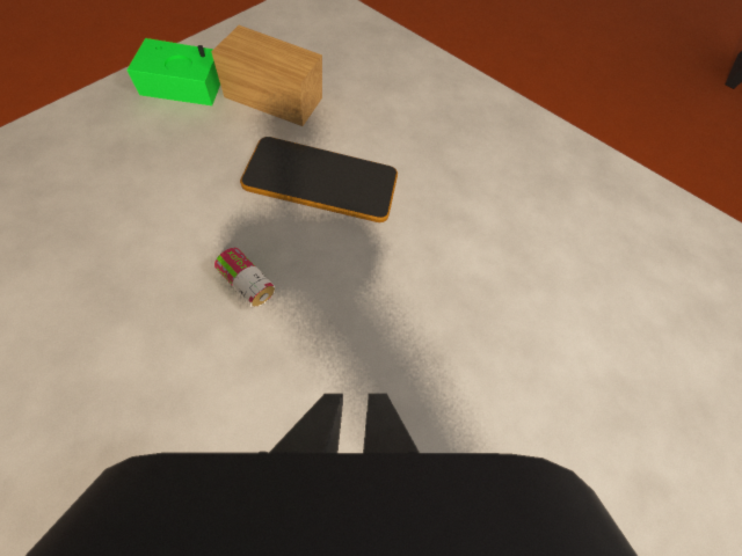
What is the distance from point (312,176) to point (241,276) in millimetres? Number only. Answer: 138
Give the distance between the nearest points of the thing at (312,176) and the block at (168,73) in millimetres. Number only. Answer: 80
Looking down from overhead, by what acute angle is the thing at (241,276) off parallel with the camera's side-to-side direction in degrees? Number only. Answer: 44
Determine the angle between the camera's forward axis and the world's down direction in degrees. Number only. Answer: 27
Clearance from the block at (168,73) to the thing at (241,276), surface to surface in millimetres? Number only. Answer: 206
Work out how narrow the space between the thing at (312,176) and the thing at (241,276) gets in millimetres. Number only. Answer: 73
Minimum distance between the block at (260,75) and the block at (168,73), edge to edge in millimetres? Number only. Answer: 9
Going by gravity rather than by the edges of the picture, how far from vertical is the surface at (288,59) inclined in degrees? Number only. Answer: 90
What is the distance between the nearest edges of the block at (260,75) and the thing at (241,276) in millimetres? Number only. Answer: 182
